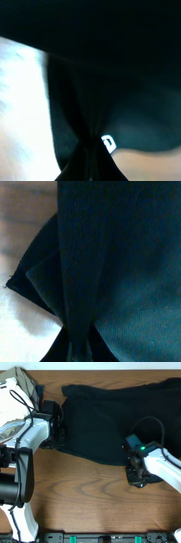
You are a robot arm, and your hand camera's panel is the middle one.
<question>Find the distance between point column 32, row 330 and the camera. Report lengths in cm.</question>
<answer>9.7 centimetres</answer>
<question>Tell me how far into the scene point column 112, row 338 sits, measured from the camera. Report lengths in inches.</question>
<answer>3.6 inches</answer>
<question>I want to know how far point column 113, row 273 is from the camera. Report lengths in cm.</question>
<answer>8.1 centimetres</answer>
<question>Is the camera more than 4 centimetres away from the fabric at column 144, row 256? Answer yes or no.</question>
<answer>yes</answer>
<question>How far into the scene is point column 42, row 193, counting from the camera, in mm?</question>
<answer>73 millimetres</answer>
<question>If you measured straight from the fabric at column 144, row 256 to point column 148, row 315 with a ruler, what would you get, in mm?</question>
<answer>33 millimetres</answer>
